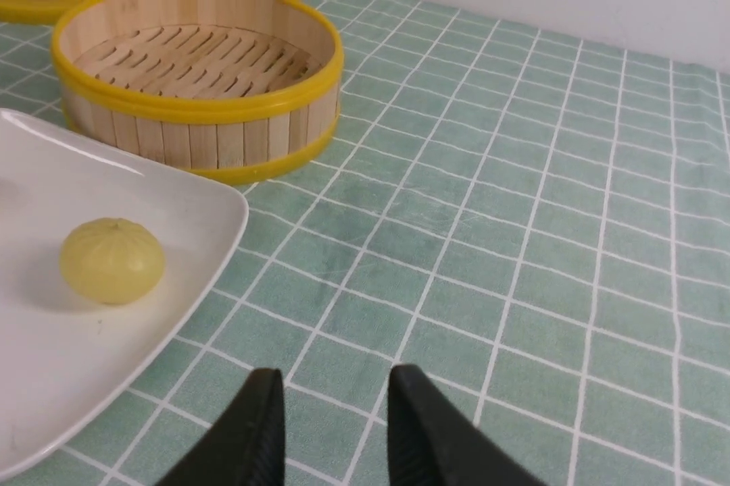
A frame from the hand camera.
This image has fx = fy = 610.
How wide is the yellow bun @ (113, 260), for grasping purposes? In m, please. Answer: It measures about 0.056 m.
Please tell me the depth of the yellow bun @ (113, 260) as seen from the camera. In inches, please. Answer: 12.9 in, roughly.
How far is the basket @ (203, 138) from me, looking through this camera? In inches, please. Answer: It's about 16.4 in away.
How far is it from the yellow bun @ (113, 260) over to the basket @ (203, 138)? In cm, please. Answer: Somewhere around 12.7 cm.
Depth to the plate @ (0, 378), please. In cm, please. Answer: About 30.9 cm.
